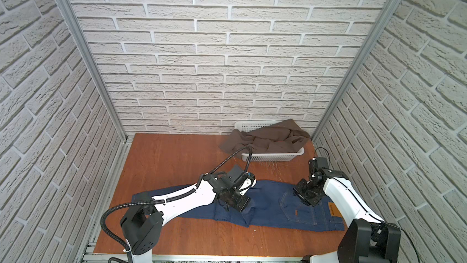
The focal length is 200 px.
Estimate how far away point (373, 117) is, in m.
0.828
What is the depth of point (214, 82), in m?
1.007
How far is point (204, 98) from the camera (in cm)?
108.3
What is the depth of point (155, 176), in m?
1.063
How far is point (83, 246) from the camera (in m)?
0.873
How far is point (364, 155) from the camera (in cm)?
87.6
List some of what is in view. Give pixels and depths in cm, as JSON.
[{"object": "brown trousers", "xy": [285, 136], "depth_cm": 115.0}]
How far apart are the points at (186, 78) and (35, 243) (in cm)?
87.0
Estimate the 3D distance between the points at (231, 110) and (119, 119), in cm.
65.9
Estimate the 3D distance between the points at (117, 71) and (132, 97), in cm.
14.6
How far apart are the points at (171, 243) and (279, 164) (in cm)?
69.9
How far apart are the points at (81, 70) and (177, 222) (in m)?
0.783
